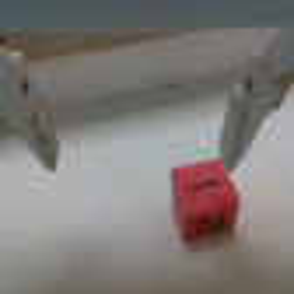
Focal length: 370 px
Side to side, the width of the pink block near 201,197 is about 1.5 inches.
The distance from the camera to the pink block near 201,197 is 8.5 inches.
